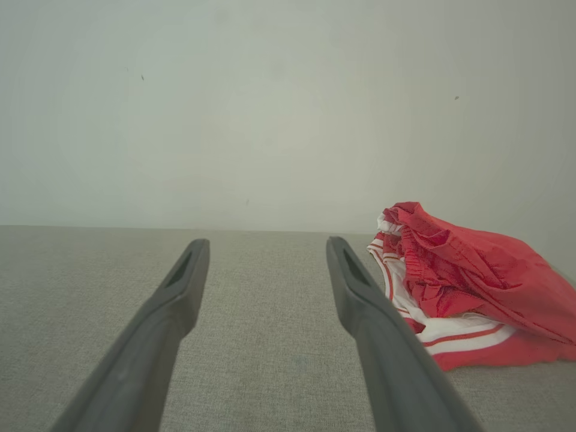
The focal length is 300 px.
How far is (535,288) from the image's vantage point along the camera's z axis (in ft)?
0.751

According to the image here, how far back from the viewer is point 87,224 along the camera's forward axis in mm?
676

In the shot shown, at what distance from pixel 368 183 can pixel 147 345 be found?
0.580m

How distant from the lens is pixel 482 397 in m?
0.208

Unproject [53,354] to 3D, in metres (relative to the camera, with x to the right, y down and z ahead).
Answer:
(-0.200, 0.117, 0.230)

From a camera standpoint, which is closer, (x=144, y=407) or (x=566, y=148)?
(x=144, y=407)

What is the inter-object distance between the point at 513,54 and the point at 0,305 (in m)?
0.803

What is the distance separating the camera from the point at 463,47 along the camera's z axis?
51.3cm

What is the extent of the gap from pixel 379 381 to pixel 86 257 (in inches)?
16.88

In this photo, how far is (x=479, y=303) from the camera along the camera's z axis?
25.1cm

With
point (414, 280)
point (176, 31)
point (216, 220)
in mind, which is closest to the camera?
point (414, 280)

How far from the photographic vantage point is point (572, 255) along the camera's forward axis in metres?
0.617

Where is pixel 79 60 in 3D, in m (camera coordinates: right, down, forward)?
(-0.400, -0.300, 0.563)

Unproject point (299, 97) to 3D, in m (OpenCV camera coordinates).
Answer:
(0.021, -0.217, 0.560)

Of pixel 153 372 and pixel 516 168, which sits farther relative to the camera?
pixel 516 168

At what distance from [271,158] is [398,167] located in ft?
0.819

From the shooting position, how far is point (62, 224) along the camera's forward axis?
678mm

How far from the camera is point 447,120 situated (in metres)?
0.555

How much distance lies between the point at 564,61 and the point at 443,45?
0.208m

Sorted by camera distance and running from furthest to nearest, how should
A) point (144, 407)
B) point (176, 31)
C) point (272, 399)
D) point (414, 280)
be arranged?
point (176, 31), point (414, 280), point (272, 399), point (144, 407)

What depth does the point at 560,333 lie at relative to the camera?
9.42 inches

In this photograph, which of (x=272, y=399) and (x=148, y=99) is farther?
(x=148, y=99)

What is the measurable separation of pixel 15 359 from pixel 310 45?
1.905 ft
